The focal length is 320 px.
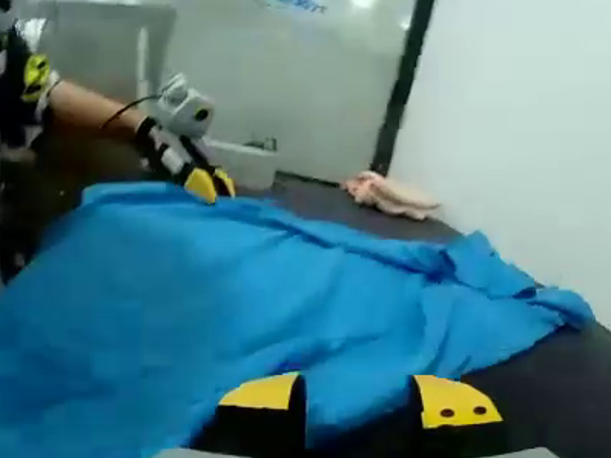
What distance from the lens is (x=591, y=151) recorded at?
37.4cm

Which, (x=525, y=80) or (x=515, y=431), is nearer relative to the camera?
(x=515, y=431)

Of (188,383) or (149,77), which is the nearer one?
(188,383)

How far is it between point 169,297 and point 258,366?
88 millimetres

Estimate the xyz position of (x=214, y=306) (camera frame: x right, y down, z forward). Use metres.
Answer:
(-0.066, 0.054, 0.218)

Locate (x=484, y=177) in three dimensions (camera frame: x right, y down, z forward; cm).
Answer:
(39.3, -11.6, 63.2)

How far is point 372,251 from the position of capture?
375 millimetres

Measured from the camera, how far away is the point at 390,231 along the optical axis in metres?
0.54

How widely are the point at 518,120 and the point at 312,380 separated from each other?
0.66m

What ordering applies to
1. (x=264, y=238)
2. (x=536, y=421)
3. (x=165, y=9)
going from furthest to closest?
(x=165, y=9)
(x=264, y=238)
(x=536, y=421)

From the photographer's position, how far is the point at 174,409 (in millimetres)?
125

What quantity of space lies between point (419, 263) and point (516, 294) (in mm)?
123

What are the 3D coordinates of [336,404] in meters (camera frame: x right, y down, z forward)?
(0.013, 0.088, 0.145)

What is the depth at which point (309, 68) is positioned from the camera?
0.90m

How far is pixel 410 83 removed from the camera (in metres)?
0.94

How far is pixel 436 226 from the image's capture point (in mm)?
694

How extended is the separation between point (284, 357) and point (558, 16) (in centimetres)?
77.9

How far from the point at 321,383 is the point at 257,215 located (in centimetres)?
25.8

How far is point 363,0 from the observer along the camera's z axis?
0.84 m

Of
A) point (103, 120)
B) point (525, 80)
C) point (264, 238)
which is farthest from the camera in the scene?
point (525, 80)

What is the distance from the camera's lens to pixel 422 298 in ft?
0.92

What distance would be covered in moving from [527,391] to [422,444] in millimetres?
182

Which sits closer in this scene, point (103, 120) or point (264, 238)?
point (264, 238)
